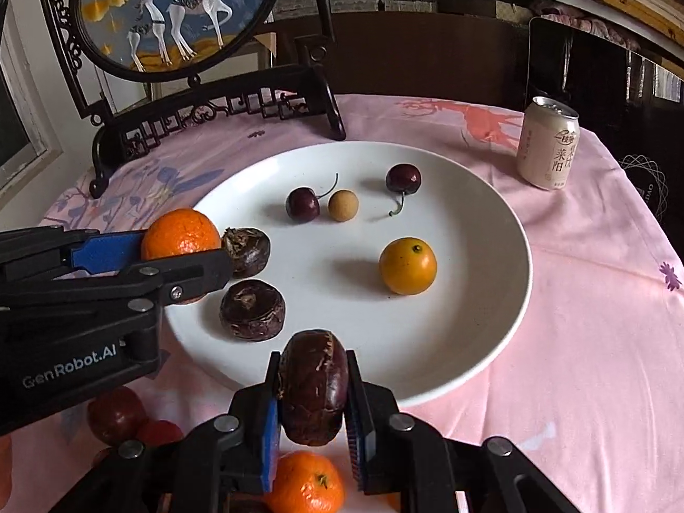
Supposing the image were spun a quarter turn twice, would the red fruit at <115, 414> lie to the right or left of the yellow fruit at <408, 262>? Return JSON.
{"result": "right"}

To fix the centring error on the red fruit at <115, 414>, should the camera be rotated right or left? Return JSON.
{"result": "left"}

